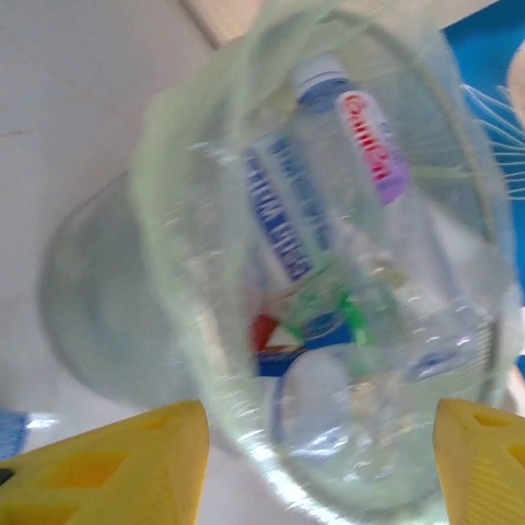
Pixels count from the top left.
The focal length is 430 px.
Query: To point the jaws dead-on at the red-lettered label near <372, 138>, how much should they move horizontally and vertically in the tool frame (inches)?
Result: right: 1.1 inches and up: 1.3 inches
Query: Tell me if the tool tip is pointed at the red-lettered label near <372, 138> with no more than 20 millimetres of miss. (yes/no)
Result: no
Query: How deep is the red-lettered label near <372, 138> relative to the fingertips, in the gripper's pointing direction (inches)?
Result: 6.2 inches
